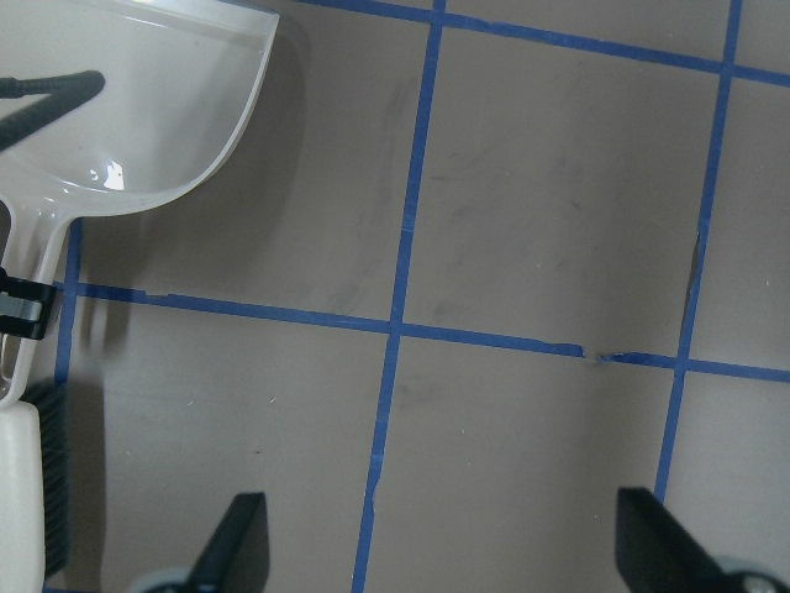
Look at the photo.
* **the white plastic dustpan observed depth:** 41.7 cm
